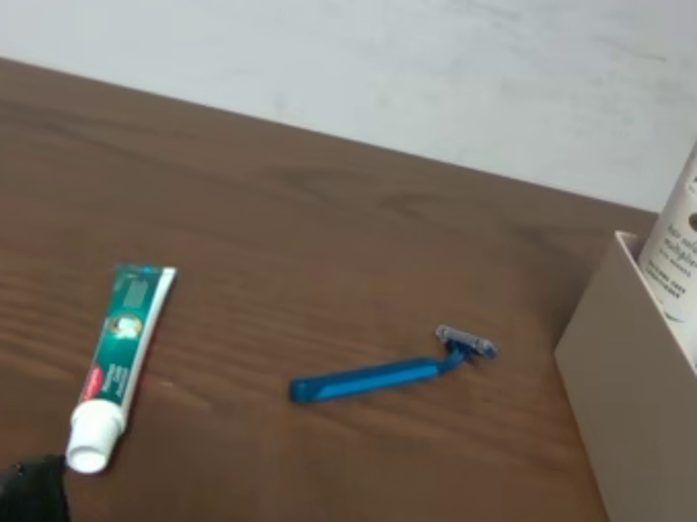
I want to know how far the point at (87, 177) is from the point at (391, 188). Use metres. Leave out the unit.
0.233

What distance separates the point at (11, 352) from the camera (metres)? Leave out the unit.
0.320

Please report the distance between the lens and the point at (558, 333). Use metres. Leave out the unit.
0.433

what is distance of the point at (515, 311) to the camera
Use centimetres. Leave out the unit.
44.2

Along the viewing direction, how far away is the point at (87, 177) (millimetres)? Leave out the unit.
459

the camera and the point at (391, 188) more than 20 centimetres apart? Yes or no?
Yes.

